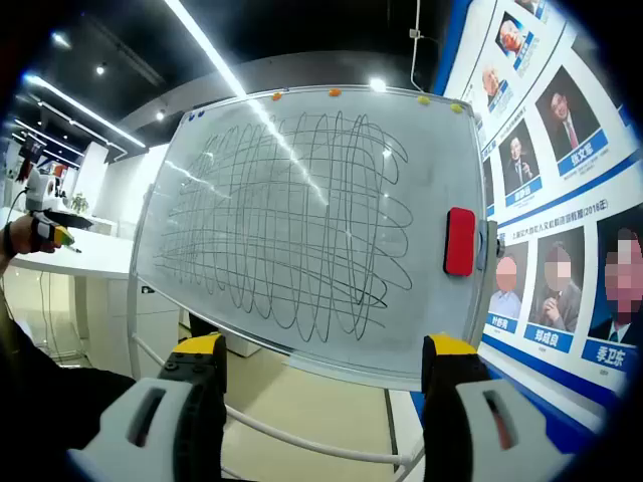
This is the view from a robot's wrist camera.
- Judging from the image, how far is the surface at (185, 106) from the red eraser at (460, 242) in centimeters? Round it.
- ~339 cm
- Find the distance between the whiteboard at (302, 221) and the surface at (356, 115). Measure in centimeters. Round it.
- ~26 cm
- Please estimate how far the surface at (233, 155) lies from the surface at (460, 258). Measure in centimeters. Round it.
- ~52 cm
- The whiteboard at (302, 221) or the red eraser at (460, 242), farther from camera?
- the whiteboard
- distance from camera to the surface at (344, 76) in centimeters? Round it.
- ~158 cm
- For this image, determine the depth of the surface at (460, 258). Measure in centimeters. Round it.
- ~28 cm
